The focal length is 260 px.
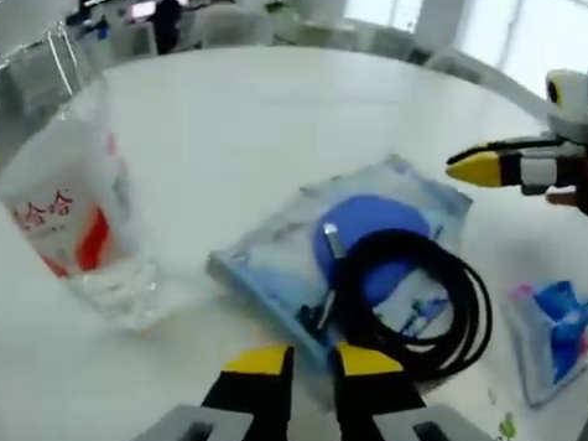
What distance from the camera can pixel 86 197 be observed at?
6.9 centimetres

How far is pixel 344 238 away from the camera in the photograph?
173mm

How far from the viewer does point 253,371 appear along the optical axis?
8.5cm

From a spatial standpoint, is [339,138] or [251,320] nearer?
[251,320]

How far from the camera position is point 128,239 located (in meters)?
0.09

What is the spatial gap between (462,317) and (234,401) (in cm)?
14.2

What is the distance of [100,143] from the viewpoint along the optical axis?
0.07 metres

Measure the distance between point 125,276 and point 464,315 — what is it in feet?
0.62

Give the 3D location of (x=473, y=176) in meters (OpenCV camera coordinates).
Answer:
(0.146, -0.039, 0.177)

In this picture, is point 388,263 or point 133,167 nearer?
point 388,263

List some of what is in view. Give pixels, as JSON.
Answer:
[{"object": "clear blue-printed packet", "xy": [276, 252]}, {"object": "upright plastic bottle", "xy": [71, 211]}, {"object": "coiled black cable", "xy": [410, 305]}]

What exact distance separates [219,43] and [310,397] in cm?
217.9

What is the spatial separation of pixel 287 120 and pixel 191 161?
0.474 ft

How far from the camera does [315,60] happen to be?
673mm

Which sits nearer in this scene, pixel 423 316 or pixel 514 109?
pixel 423 316

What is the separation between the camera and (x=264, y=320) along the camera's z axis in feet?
0.47

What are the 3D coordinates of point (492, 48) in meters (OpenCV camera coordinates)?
(1.806, -1.668, 1.525)

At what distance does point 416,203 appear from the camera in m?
0.21
